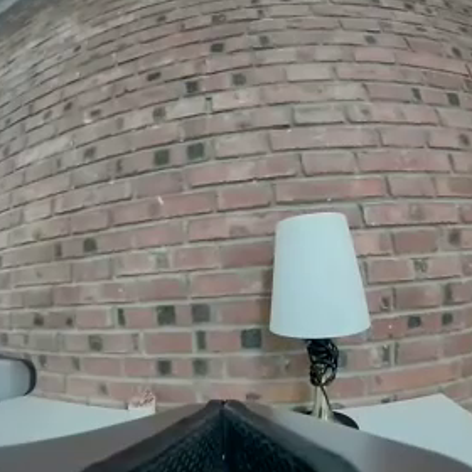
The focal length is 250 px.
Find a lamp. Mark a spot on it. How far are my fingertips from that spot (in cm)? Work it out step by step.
Where the fingertips would meet: pixel (206, 395), depth: about 10.7 cm
Lamp: pixel (319, 280), depth: about 33.7 cm
Ahead = object depth - fingertip depth = 33.7 - 10.7 = 23.0 cm
Right of the fingertips: about 14.0 cm
Down from the fingertips: about -4.6 cm
Total distance = sqrt(ahead^2 + right^2 + down^2) = sqrt(23.0^2 + 14.0^2 + (-4.6)^2) = 27.3 cm
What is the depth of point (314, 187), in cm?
49.4
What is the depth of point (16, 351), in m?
0.62
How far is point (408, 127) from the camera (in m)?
0.46
